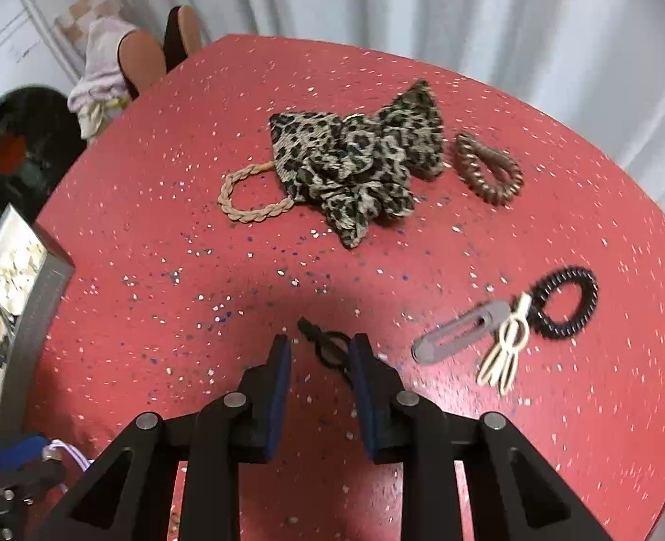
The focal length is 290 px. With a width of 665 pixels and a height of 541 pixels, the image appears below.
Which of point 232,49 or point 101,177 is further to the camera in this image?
point 232,49

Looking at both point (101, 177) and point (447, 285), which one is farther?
point (101, 177)

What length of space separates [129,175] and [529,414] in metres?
0.35

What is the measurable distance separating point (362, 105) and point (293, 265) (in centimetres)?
15.2

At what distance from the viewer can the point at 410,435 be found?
0.06m

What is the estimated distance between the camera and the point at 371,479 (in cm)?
11.9

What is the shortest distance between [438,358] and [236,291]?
117mm

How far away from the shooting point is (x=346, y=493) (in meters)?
0.12

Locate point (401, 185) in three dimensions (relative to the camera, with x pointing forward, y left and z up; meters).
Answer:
(0.146, -0.036, 0.044)

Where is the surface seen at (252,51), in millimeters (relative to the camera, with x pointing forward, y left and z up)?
(286, 98, 276)

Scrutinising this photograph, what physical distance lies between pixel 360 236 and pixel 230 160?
0.12 meters

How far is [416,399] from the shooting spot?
0.07 meters

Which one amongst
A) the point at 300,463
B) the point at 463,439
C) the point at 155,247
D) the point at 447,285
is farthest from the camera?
the point at 155,247

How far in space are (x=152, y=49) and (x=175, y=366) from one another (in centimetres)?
61.7

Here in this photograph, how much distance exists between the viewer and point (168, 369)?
0.15 m

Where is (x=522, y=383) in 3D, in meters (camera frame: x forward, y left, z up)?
(0.129, -0.105, -0.062)

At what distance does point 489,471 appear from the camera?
49mm

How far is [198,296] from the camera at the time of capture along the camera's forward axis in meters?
0.16

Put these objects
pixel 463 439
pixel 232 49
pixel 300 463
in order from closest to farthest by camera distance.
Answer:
1. pixel 463 439
2. pixel 300 463
3. pixel 232 49

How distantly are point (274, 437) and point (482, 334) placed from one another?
0.12 m

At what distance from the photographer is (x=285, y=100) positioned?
0.23m

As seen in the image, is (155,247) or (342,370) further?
(155,247)

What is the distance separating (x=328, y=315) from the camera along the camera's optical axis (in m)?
0.15
